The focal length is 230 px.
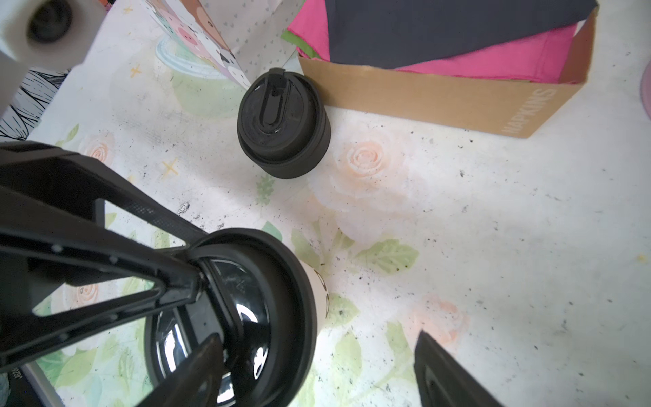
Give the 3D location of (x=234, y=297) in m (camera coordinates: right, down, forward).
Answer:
(-0.042, 0.039, 0.114)

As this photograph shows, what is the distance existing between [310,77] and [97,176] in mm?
178

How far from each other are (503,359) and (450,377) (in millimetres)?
150

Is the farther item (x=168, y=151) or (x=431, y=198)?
(x=168, y=151)

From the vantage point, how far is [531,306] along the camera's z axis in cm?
17.1

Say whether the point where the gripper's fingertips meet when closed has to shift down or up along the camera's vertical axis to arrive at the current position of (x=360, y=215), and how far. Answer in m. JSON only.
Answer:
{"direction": "up", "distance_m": 0.048}

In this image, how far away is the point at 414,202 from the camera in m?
0.206

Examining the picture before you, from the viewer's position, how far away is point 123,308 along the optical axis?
0.104 m

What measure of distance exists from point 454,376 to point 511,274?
0.512 feet

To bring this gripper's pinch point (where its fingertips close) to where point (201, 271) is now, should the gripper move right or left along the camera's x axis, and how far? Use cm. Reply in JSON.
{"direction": "left", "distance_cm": 6.1}

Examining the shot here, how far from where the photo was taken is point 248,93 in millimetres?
213

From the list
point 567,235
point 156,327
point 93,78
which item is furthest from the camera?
point 93,78

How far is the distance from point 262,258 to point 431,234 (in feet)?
0.490

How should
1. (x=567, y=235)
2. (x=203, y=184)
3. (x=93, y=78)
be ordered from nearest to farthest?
(x=567, y=235), (x=203, y=184), (x=93, y=78)

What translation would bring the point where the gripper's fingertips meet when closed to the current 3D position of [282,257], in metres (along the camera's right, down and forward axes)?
(-0.020, -0.028, 0.027)

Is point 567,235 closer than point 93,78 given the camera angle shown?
Yes

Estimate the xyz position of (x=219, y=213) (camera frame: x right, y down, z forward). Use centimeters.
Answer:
(-11.2, 0.1, 25.4)

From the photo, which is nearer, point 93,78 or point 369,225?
point 369,225

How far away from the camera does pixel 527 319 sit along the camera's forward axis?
0.170 meters

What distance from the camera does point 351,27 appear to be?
0.203m

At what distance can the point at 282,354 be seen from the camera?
0.107m

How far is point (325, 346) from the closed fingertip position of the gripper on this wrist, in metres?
0.120

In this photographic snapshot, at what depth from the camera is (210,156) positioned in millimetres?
274

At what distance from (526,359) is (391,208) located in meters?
0.141

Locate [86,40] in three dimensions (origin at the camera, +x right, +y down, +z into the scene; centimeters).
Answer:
(-10.7, -7.4, 10.5)

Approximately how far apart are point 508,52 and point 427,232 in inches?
5.63

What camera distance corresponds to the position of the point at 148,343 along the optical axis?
0.383 feet
